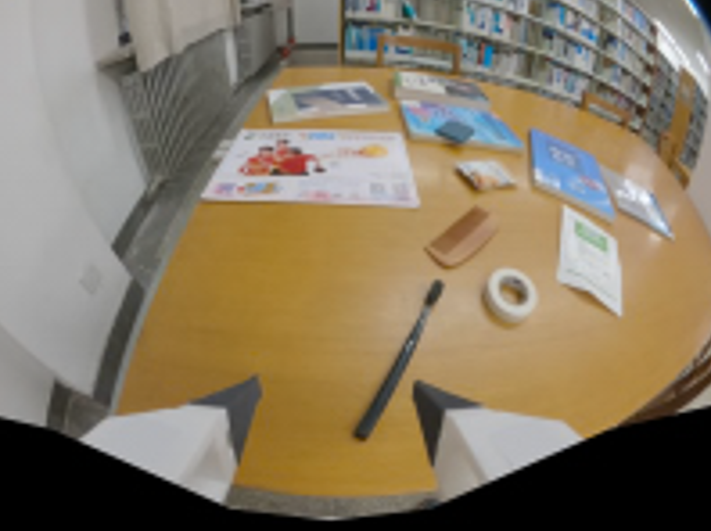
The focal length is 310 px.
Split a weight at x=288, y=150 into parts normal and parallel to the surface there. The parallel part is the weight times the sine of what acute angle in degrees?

Around 1 degree.

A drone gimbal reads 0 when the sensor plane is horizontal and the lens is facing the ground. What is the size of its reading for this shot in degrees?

Around 39 degrees.

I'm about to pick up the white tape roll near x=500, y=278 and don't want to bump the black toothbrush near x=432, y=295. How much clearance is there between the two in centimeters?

Around 5.0 centimeters.

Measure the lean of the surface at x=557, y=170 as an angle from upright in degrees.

Around 89 degrees.

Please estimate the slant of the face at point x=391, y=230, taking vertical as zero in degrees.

Around 90 degrees.

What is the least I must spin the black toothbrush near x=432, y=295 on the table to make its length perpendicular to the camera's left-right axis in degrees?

Around 24 degrees.

